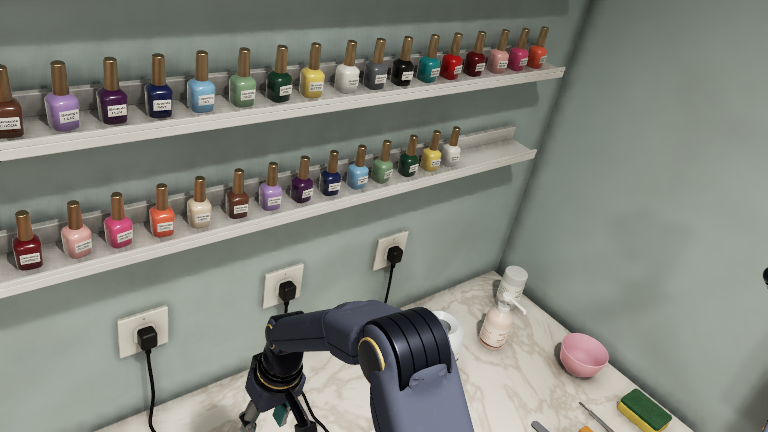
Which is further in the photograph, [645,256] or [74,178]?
[645,256]

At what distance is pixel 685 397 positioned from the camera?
140.2cm

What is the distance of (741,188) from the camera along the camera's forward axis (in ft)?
3.98

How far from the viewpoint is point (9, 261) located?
2.705 ft

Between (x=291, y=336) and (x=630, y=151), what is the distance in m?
0.94

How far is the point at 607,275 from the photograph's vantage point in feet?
4.89

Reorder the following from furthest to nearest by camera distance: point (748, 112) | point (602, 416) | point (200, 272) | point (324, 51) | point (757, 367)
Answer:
point (602, 416), point (757, 367), point (748, 112), point (200, 272), point (324, 51)

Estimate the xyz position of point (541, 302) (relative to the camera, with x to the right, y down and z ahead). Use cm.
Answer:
(41.3, 22.7, 166.7)

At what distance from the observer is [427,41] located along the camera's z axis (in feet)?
3.71

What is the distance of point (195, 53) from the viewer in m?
0.87

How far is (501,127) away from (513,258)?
0.44 meters

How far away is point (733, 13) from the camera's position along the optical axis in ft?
3.79

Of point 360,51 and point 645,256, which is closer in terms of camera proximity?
point 360,51

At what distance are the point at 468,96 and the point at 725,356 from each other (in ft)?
2.47

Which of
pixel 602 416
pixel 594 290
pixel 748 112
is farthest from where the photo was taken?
pixel 594 290

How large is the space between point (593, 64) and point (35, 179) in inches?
43.87

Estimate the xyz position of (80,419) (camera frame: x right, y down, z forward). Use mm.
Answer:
(-523, 350, 1095)

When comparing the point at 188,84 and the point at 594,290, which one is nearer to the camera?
the point at 188,84

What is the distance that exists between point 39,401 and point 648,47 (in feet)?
4.24

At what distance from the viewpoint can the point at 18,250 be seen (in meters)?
0.79

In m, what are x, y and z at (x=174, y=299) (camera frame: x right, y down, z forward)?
(-0.357, 0.142, 1.082)

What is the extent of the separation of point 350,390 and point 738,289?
0.80m

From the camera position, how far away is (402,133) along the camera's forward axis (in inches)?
47.98
